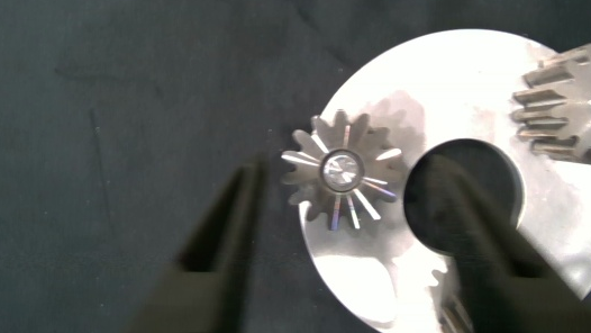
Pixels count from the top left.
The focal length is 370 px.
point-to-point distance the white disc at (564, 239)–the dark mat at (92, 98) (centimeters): 21.3
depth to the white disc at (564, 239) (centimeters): 14.5
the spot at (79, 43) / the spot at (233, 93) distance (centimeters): 7.1
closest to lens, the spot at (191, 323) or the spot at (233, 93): spot at (191, 323)
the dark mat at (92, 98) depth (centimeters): 16.7
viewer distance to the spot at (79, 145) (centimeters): 17.0
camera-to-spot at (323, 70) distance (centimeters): 15.7
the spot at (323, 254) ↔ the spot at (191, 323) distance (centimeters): 9.4
